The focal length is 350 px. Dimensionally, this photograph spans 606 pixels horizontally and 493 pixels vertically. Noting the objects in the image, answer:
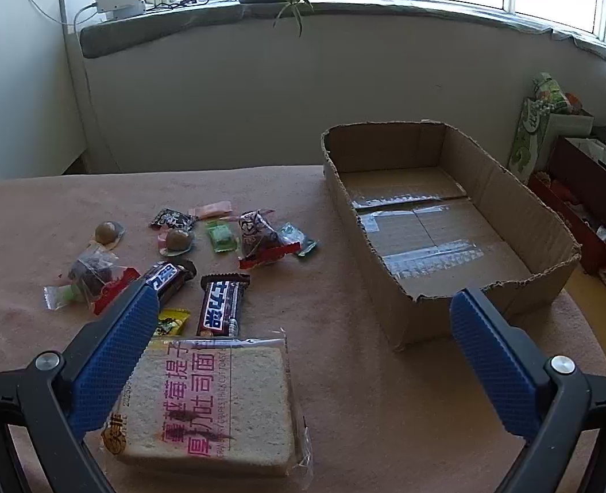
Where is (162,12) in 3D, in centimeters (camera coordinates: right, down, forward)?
(-31.7, -50.0, 61.1)

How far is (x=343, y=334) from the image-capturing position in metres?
0.257

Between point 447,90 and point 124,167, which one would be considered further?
point 124,167

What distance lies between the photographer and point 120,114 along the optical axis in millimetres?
746

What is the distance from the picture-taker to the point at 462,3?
3.812 ft

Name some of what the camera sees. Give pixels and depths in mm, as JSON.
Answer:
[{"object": "empty box", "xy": [438, 221], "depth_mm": 350}]

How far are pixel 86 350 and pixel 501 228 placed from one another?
1.182 feet

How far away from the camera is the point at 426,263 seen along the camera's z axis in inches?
11.93

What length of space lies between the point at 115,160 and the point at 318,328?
808 mm

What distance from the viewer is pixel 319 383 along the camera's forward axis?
0.226 metres

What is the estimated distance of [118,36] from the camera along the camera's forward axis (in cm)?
62.6

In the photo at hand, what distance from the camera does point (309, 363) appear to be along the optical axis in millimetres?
238

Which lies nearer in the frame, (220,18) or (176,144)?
(220,18)

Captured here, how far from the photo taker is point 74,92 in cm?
70.6

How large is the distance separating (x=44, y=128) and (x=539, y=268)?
0.919 meters

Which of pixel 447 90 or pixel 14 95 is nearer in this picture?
pixel 14 95

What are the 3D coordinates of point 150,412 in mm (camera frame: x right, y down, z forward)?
(-86, 98, 175)

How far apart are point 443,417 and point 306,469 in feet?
0.313
